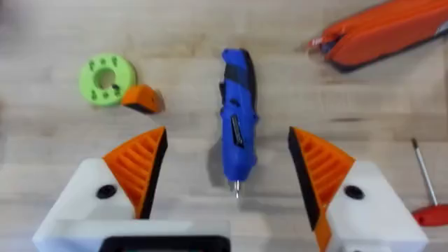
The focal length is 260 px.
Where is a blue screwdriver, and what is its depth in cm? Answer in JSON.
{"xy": [239, 85], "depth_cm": 37.6}
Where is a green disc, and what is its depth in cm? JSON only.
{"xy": [106, 63], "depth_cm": 41.2}
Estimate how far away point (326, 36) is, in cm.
35.4
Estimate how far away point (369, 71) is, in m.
0.40
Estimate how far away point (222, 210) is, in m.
0.39
